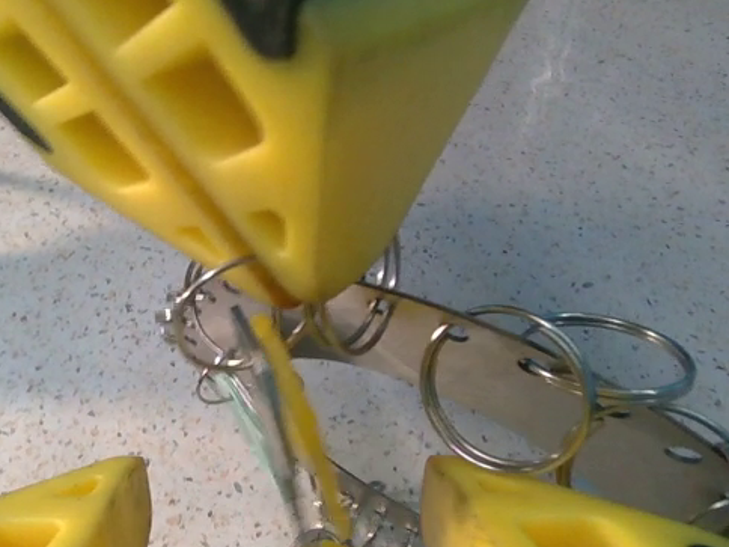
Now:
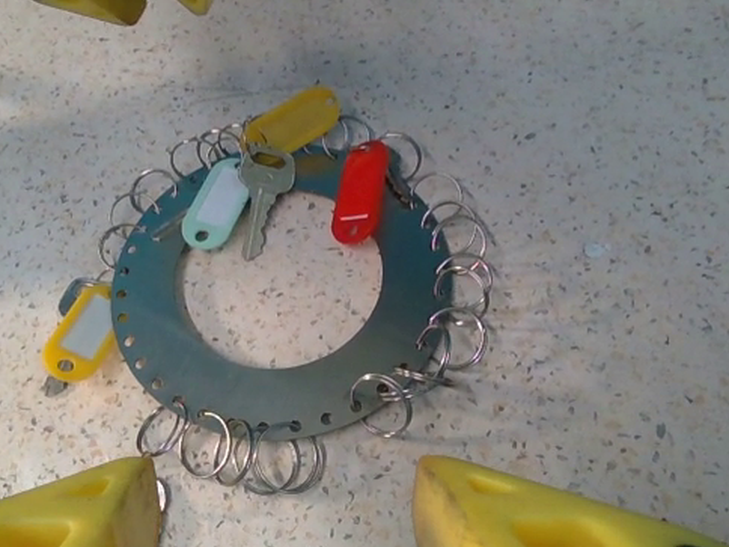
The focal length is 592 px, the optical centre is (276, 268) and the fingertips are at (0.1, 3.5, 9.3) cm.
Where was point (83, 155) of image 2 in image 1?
[150, 268]
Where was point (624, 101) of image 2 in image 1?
[673, 260]
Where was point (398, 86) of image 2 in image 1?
[456, 229]
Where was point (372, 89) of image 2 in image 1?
[432, 230]
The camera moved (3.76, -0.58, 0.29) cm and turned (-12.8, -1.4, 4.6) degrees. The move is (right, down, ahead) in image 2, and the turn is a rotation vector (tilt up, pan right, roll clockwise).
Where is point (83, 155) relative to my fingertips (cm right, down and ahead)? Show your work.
In image 1: (150, 268)
Lens distortion: small
With the camera's turn undone = (150, 268) rotated by (12.8, 1.4, -4.6) degrees = (157, 144)
Parallax in x = 157 - 83 = 74 px
Pixels from centre = 157 - 276 = -119 px
Depth = (focal length * move right - pixels from centre * move ahead) / parallax = (592 * 3.76 - (-119) * 0.29) / 74 = (2225.92 - (-34.51)) / 74 = 2260.43 / 74 = 30.5 cm
Right of the camera = (x - centre x) * depth / focal length = (83 - 276) * 30.5 / 592 = -9.9 cm
Down from the camera = (y - centre y) * depth / focal length = (155 - 268) * 30.5 / 592 = -5.8 cm
From the fingertips = (right, down, depth) - fingertips = (-9.9, -5.8, 30.5) - (0.1, 3.5, 9.3) = (-10.0, -9.3, 21.2) cm
Between the fingers? no
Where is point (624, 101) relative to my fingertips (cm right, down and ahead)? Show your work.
In image 1: (673, 260)
Lens distortion: small
With the camera's turn undone = (673, 260) rotated by (12.8, 1.4, -4.6) degrees = (701, 89)
Parallax in x = 701 - 624 = 77 px
Pixels from centre = 701 - 276 = 425 px
Depth = (focal length * move right - pixels from centre * move ahead) / parallax = (592 * 3.76 - 425 * 0.29) / 77 = (2225.92 - 123.25) / 77 = 2102.67 / 77 = 27.3 cm
Right of the camera ~ 16.2 cm
Down from the camera ~ -7.8 cm
From the fingertips = (right, down, depth) - fingertips = (16.2, -7.8, 27.3) - (0.1, 3.5, 9.3) = (16.1, -11.3, 18.0) cm
Between the fingers? no
